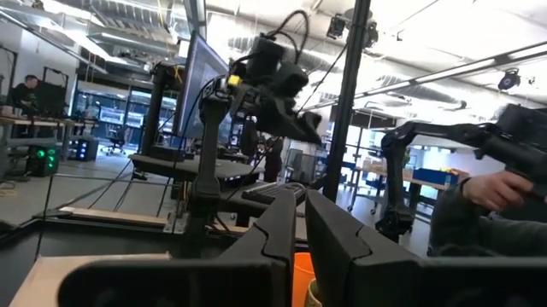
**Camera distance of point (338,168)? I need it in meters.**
0.838 m

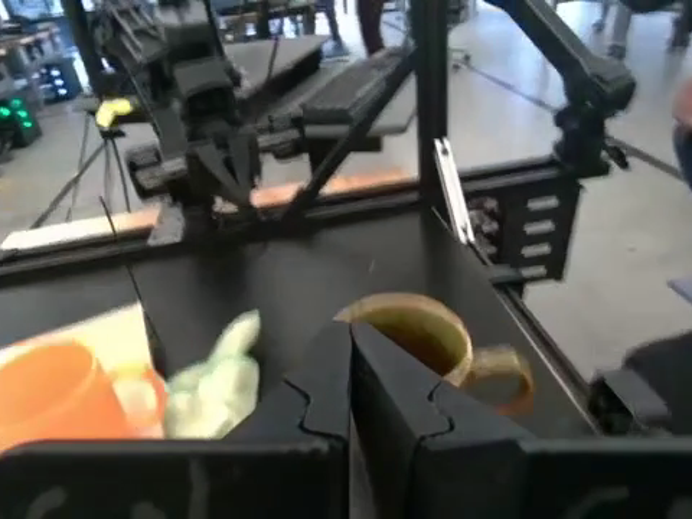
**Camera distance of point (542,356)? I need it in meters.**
0.471 m

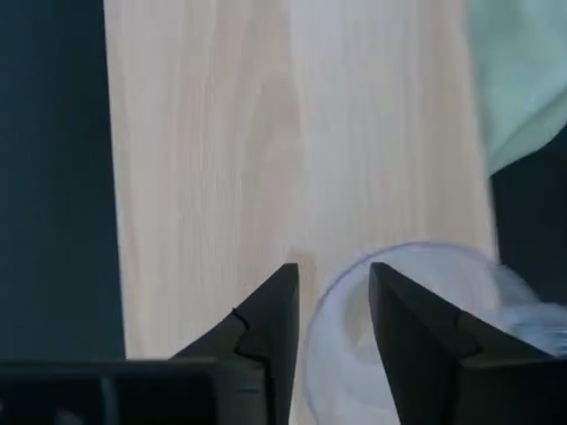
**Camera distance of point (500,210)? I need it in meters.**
0.235 m

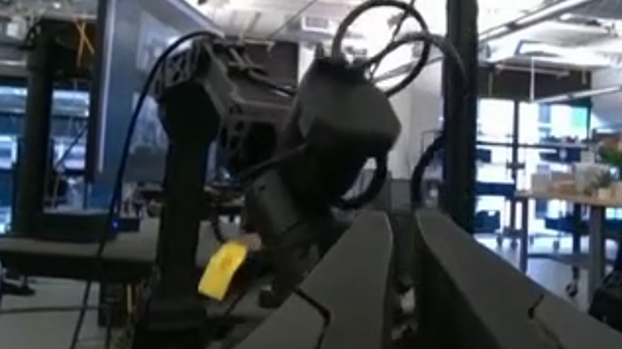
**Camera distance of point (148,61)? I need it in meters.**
1.322 m

